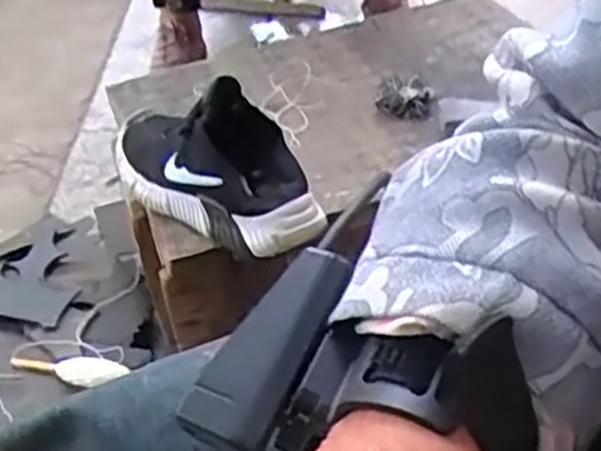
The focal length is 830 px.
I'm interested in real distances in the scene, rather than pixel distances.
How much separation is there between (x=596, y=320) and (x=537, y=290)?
0.064 ft

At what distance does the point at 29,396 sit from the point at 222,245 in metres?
0.300

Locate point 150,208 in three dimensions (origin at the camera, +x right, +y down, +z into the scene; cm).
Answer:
(-14.2, -1.6, 78.3)

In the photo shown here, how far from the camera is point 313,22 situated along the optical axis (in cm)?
144.3

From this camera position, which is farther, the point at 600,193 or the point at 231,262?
the point at 231,262

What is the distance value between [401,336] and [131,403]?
0.222 metres

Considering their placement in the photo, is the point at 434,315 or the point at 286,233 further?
the point at 286,233

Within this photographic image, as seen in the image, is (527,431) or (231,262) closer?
(527,431)

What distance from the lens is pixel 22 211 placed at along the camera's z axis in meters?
1.193

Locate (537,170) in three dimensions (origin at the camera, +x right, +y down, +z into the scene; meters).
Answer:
(0.071, -0.016, 0.252)

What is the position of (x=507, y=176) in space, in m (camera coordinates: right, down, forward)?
(0.062, -0.014, 0.251)

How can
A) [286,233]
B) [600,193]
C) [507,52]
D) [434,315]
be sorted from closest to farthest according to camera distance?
[434,315] → [600,193] → [507,52] → [286,233]

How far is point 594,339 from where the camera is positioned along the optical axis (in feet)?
0.775

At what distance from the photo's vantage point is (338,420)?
24.1 centimetres

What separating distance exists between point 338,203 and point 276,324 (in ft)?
1.661

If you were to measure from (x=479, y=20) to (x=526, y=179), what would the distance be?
0.771 m

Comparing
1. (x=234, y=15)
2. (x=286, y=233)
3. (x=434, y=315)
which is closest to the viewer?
(x=434, y=315)

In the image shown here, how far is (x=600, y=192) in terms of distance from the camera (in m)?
0.254

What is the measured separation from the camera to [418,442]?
22.0 cm

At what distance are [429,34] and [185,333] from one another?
43.4 cm

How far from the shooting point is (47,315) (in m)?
0.980

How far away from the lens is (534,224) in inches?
9.49

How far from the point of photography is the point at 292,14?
1424 millimetres
